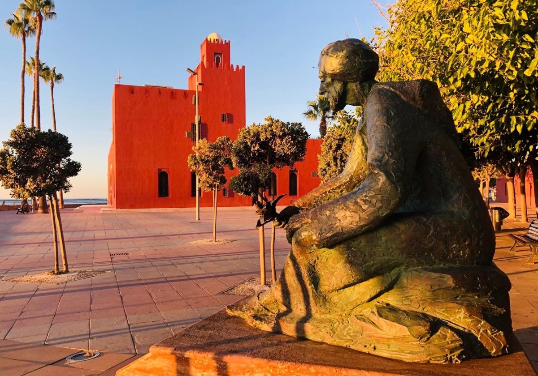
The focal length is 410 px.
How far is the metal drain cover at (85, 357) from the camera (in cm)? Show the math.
Edge pixels: (65, 359), (100, 352)
Physical span ≈ 33.5 cm
Span in pixels = √((100 − 65)² + (359 − 352)²) = 36 px
Depth = focal length × physical span ÷ span in pixels = 410 × 33.5 ÷ 36 = 381.5 cm
